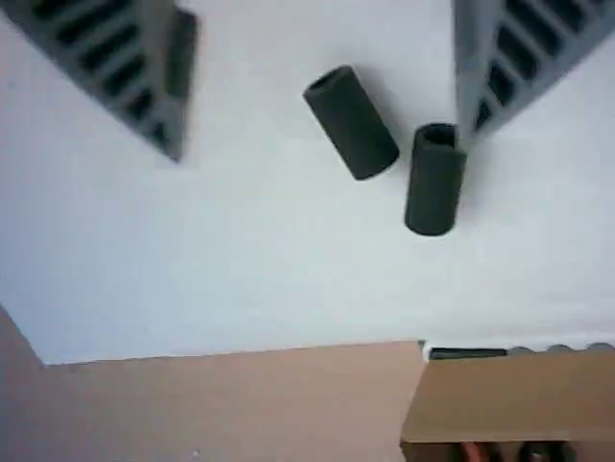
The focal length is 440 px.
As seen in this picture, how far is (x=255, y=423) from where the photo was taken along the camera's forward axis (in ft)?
0.78
